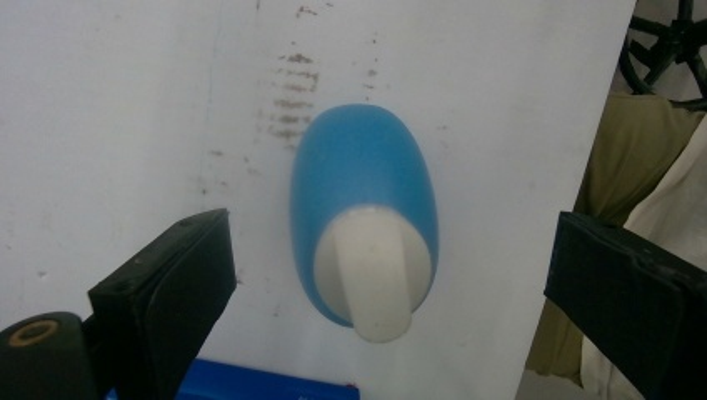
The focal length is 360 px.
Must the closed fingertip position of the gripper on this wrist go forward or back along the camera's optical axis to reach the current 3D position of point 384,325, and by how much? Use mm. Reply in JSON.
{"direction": "back", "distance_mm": 21}

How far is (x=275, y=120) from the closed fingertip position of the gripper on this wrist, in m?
0.187

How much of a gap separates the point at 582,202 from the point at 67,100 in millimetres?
524

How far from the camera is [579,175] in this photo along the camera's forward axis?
0.942 ft

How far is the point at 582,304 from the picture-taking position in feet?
0.276

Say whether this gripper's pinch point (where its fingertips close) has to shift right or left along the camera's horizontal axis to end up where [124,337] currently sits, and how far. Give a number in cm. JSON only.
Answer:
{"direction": "left", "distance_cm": 4.9}

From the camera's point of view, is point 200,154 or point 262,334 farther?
point 262,334

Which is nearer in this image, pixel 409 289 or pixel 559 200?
pixel 409 289

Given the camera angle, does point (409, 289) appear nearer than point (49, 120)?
Yes

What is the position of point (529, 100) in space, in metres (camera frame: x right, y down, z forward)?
(0.137, -0.076, 0.277)

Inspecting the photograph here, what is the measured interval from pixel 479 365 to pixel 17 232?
0.392m

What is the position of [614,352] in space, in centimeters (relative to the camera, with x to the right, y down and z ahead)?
(5.5, 3.2, 7.5)

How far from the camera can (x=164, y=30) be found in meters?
0.261

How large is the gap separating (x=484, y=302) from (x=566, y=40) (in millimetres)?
215

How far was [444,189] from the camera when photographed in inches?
11.23

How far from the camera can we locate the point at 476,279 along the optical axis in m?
0.298

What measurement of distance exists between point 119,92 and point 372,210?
0.838ft

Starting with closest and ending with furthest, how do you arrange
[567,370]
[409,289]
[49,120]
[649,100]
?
[409,289] < [49,120] < [649,100] < [567,370]

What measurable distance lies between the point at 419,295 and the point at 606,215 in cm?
43.7

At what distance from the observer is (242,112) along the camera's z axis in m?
0.272

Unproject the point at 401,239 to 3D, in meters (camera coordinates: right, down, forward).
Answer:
(0.013, 0.011, 0.097)

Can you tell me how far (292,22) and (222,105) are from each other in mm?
80

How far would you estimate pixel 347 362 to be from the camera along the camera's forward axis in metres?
0.306

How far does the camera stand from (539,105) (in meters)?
0.277

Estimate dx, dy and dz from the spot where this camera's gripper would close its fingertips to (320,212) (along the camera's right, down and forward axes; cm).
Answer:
(-2.1, -0.2, 0.5)

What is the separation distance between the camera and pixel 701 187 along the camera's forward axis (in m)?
0.361

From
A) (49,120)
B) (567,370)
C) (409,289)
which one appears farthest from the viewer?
(567,370)
